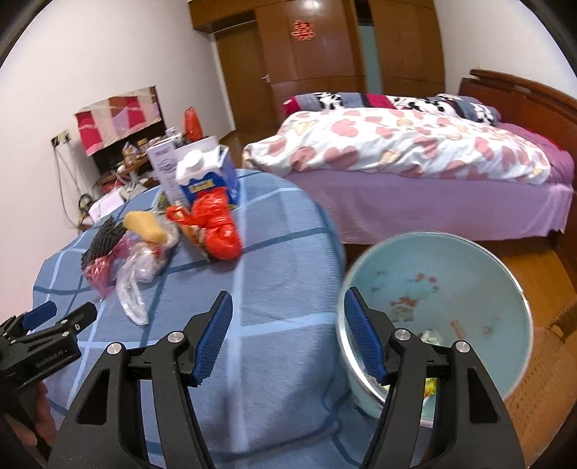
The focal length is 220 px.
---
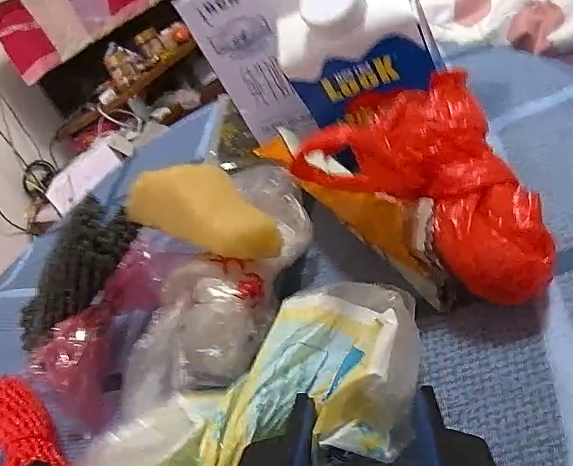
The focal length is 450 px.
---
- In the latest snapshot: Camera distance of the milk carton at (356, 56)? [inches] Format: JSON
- {"answer_in": 8.0}
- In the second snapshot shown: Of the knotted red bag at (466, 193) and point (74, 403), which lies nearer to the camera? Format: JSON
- {"answer": "knotted red bag at (466, 193)"}
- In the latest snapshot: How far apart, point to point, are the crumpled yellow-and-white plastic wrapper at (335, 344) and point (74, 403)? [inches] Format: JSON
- {"answer_in": 5.5}
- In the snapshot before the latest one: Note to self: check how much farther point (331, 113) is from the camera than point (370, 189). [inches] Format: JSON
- {"answer_in": 17.9}
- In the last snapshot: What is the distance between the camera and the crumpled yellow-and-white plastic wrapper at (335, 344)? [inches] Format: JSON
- {"answer_in": 5.1}
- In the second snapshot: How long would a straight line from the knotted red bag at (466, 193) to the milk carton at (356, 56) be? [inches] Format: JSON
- {"answer_in": 4.1}
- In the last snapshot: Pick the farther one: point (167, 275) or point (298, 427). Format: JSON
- {"answer": "point (167, 275)"}
